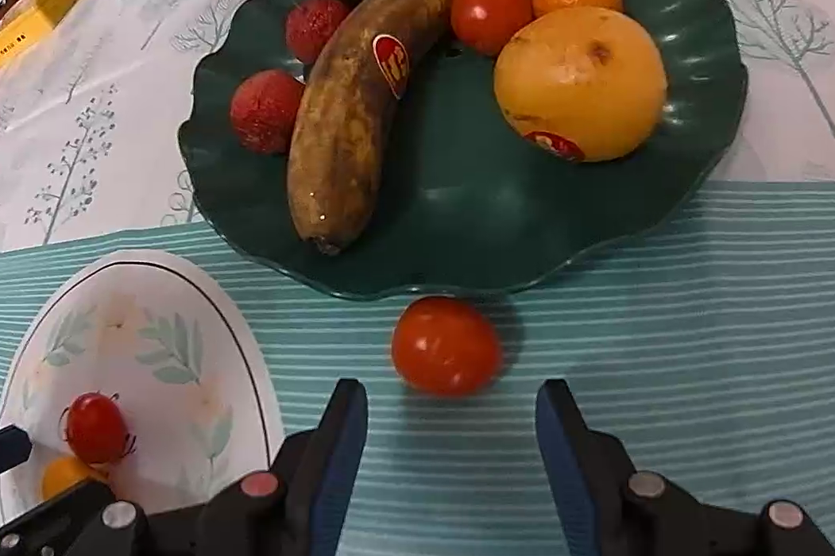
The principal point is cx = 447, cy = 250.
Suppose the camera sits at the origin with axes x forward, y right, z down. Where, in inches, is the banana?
(6.1, -1.2, -2.4)

